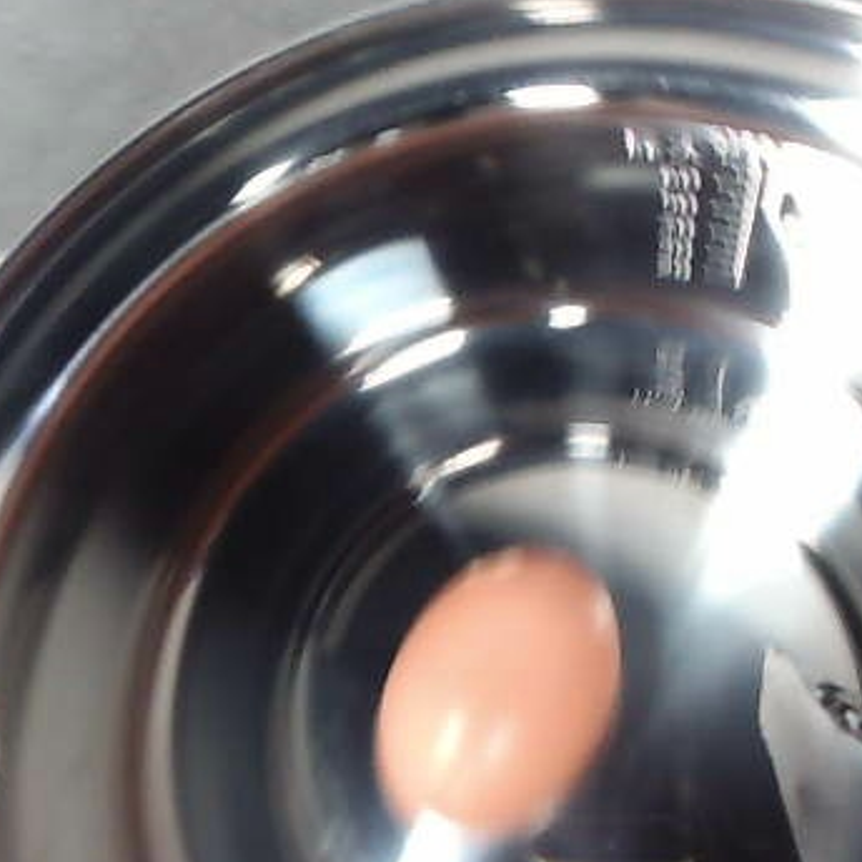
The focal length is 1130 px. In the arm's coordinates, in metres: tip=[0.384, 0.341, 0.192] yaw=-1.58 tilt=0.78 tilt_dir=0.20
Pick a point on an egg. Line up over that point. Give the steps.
Egg: at (499, 685)
Going straight down, the gripper lands at: (471, 794)
Gap right in the image: about 0.006 m
Gap up in the image: about 0.018 m
Image right, in the arm's axes = (cos(yaw), sin(yaw)) = (cos(-1.58), sin(-1.58)) = (-0.009, -1.000)
Image up, in the arm's axes = (-sin(yaw), cos(yaw)) = (1.000, -0.009)
Move = gap right * image right + gap up * image up = 0.006 * (-0.009, -1.000) + 0.018 * (1.000, -0.009) = (0.018, -0.006) m
Goal = tip + move = (0.384, 0.341) + (0.018, -0.006) = (0.402, 0.335) m
Length of the move = sqrt(0.018^2 + (-0.006)^2) = 0.019 m
Lined up before moving (within 0.02 m)? 0.019 < 0.02, so yes
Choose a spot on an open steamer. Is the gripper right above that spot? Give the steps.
Open steamer: at (394, 517)
Going straight down, the gripper lands at: (471, 794)
Gap right in the image: about -0.022 m
Gap up in the image: about 0.069 m
Image right, in the arm's axes = (cos(yaw), sin(yaw)) = (cos(-1.58), sin(-1.58)) = (-0.009, -1.000)
Image up, in the arm's axes = (-sin(yaw), cos(yaw)) = (1.000, -0.009)
Move = gap right * image right + gap up * image up = -0.022 * (-0.009, -1.000) + 0.069 * (1.000, -0.009) = (0.069, 0.021) m
Goal = tip + move = (0.384, 0.341) + (0.069, 0.021) = (0.453, 0.362) m
Length of the move = sqrt(0.069^2 + 0.021^2) = 0.072 m
Lined up (within 0.02 m)? 0.072 >= 0.02, so no
